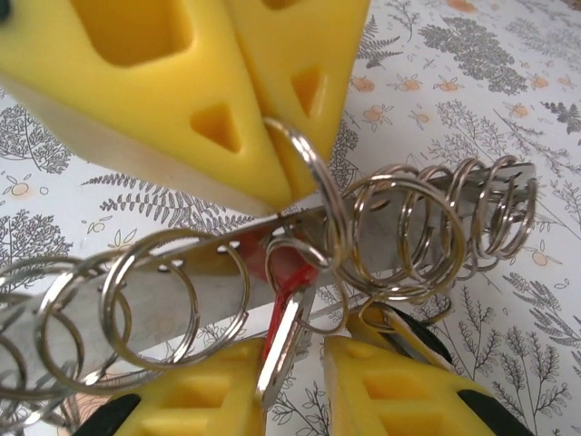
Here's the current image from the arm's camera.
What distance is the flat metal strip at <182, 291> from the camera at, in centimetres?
approximately 8.9cm
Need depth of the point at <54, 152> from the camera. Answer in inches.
approximately 8.9in
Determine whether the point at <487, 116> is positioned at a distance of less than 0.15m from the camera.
no
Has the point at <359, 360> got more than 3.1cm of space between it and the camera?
yes
